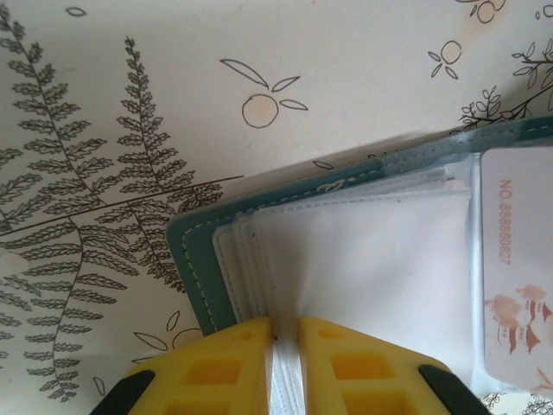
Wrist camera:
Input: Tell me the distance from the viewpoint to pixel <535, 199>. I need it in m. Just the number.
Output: 0.08
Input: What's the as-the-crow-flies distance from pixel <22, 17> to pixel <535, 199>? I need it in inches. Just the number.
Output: 5
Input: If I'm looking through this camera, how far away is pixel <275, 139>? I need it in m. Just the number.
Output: 0.08
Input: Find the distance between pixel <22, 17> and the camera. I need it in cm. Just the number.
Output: 6
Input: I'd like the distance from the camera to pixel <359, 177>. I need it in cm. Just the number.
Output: 9
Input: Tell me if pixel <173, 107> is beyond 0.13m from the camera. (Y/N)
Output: N.
